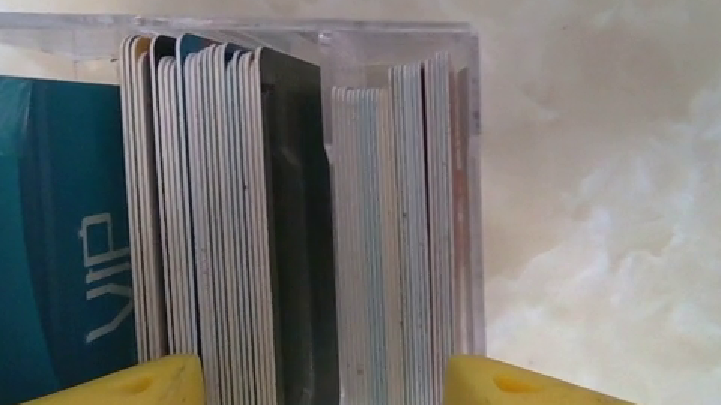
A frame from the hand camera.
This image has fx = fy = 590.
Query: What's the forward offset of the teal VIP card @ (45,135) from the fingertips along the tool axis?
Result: 9 millimeters
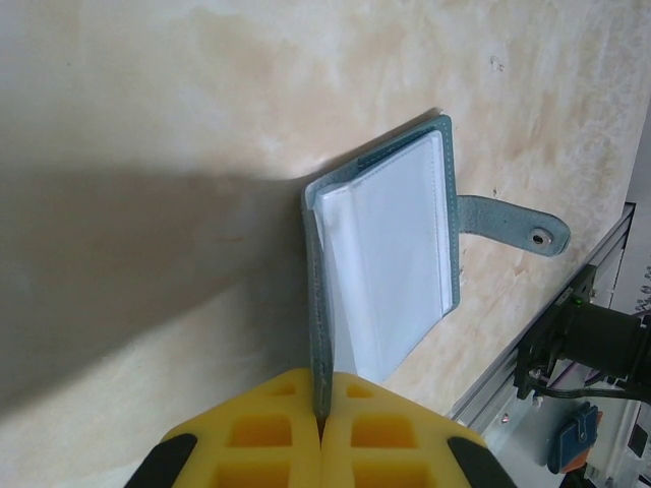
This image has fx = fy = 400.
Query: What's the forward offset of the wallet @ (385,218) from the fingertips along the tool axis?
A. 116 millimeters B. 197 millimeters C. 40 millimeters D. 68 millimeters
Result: D.
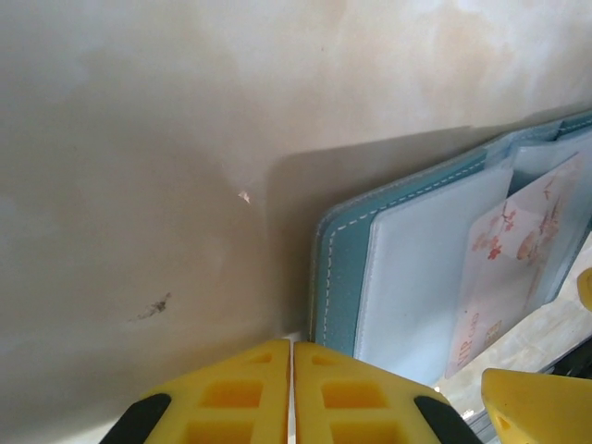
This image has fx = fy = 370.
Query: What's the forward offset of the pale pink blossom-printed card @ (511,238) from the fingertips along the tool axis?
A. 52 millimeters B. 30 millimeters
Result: A.
